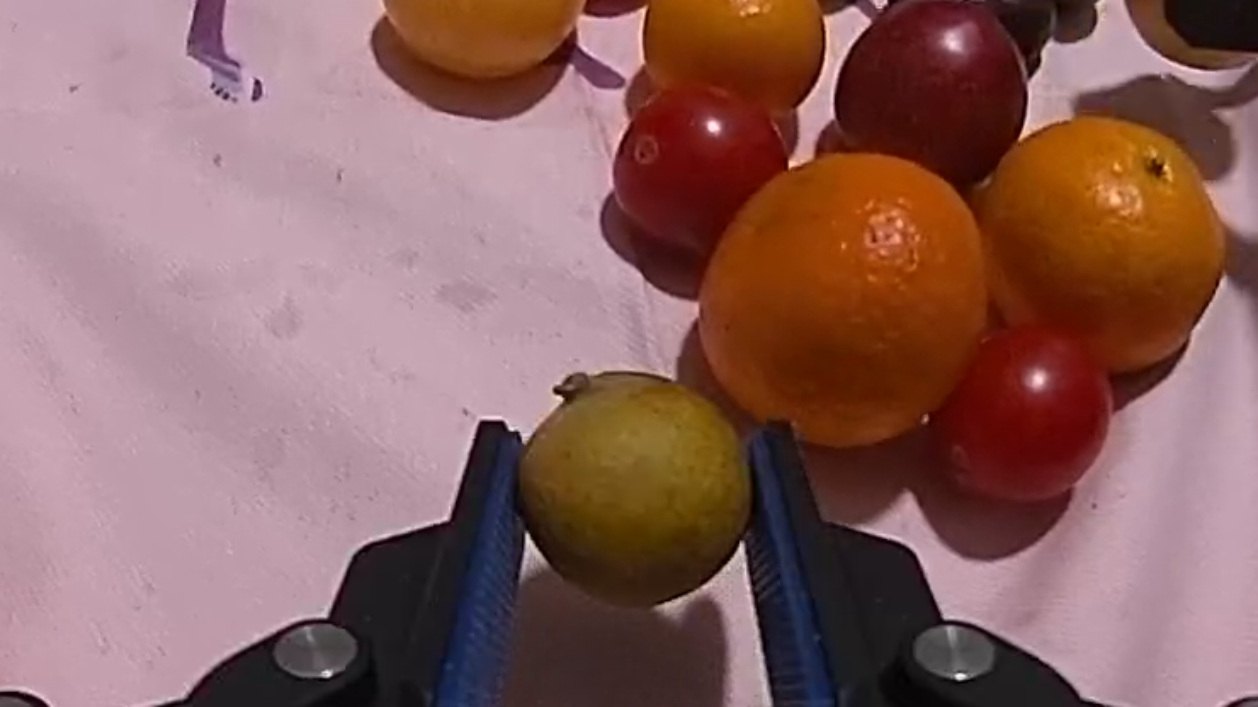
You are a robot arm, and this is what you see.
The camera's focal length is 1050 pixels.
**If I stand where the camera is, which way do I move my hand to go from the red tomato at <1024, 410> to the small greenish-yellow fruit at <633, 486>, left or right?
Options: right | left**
left

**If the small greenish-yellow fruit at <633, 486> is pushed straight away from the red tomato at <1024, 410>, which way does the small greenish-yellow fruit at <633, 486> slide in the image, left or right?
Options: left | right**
left

